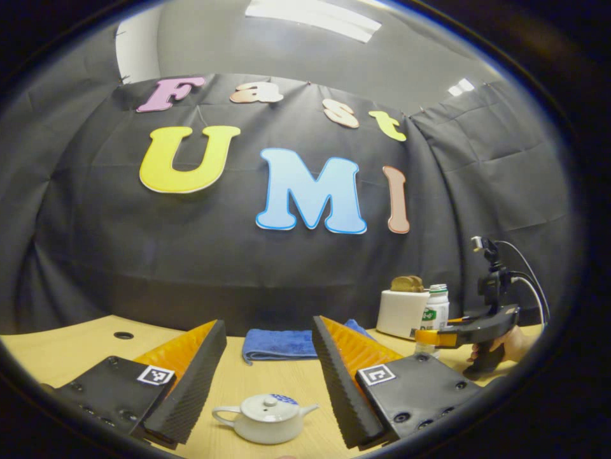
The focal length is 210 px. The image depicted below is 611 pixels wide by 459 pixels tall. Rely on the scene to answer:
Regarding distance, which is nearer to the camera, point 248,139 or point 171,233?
point 171,233

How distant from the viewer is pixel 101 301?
36.5cm

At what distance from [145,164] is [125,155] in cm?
12.4

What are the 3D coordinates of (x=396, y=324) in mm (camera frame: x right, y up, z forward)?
(309, -333, 538)

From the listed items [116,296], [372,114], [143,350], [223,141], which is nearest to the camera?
[143,350]

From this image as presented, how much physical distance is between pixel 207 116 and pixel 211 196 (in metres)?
0.43

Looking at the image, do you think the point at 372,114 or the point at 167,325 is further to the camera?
the point at 372,114

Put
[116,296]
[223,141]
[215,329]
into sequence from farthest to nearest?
[223,141] > [116,296] > [215,329]

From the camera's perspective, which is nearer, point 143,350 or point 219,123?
point 143,350

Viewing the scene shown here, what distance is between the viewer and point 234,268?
532 millimetres

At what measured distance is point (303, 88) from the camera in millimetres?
868

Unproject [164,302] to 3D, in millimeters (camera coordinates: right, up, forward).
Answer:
(-399, -244, 449)

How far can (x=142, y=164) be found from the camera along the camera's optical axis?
49.5 cm

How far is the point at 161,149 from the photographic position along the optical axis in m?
0.53

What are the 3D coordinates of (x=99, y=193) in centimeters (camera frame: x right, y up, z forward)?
(-67.8, 15.3, 40.7)

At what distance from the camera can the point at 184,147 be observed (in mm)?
571

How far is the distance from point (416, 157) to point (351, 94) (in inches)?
22.77

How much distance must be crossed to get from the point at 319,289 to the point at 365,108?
1.13 metres

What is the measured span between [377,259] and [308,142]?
55.8 centimetres

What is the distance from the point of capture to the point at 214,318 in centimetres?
49.0

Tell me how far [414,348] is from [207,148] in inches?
38.13

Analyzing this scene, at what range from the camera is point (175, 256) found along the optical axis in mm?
481

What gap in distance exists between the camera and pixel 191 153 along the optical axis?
1.884 feet
